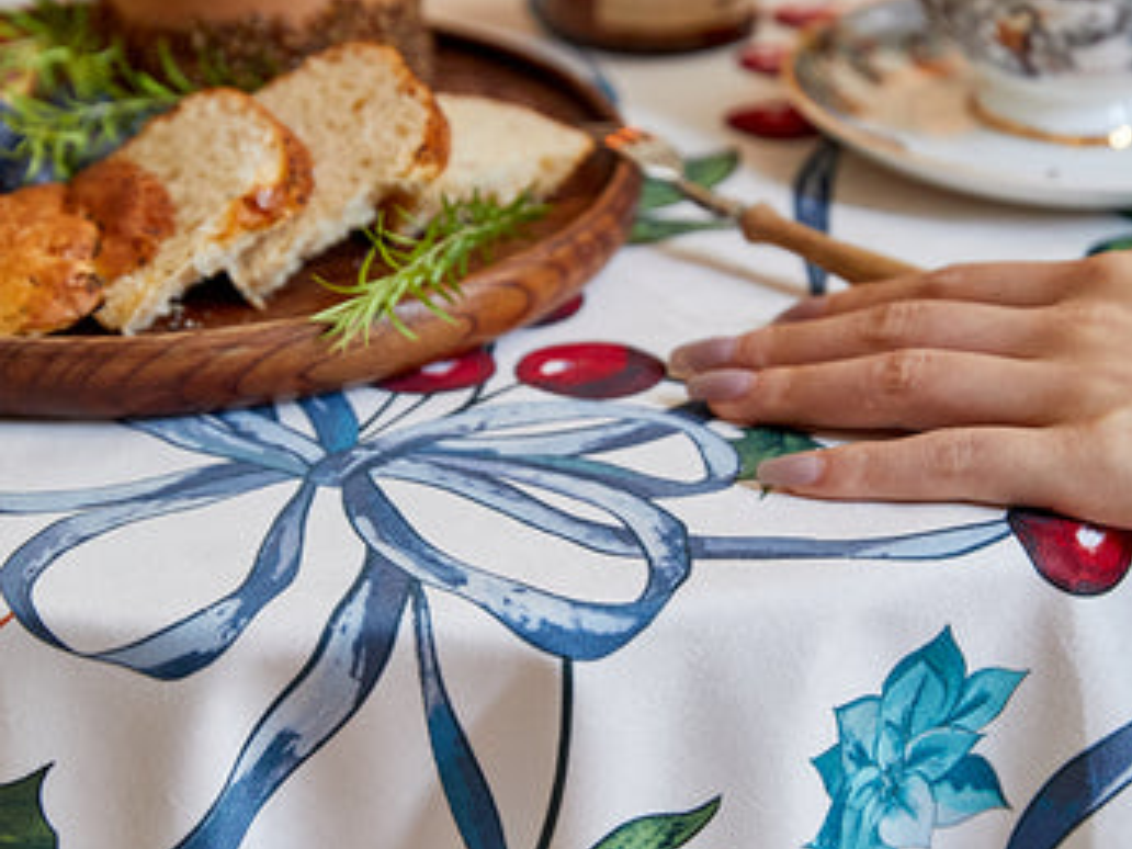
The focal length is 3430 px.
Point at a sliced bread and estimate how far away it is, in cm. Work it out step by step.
Pixel: (347, 153)
Edge pixels: (255, 301), (399, 57)
Span in pixels = √((399 - 255)² + (301 - 57)²) = 283 px
Physical span ≈ 6.6 cm
Depth = focal length · physical span / span in pixels = 3430 · 6.6 / 283 = 80.0 cm
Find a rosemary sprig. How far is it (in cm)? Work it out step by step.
Pixel: (422, 264)
Edge pixels: (324, 327), (528, 195)
Span in pixels = √((528 - 324)² + (327 - 195)²) = 243 px
Physical span ≈ 5.5 cm
Depth = focal length · physical span / span in pixels = 3430 · 5.5 / 243 = 77.6 cm
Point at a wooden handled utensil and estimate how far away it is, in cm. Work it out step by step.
Pixel: (755, 215)
Edge pixels: (607, 136), (916, 274)
Span in pixels = √((916 - 607)² + (274 - 136)²) = 338 px
Physical span ≈ 8.1 cm
Depth = focal length · physical span / span in pixels = 3430 · 8.1 / 338 = 82.2 cm
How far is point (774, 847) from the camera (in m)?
0.70
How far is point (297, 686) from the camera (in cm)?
68.7
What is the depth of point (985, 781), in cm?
72.4
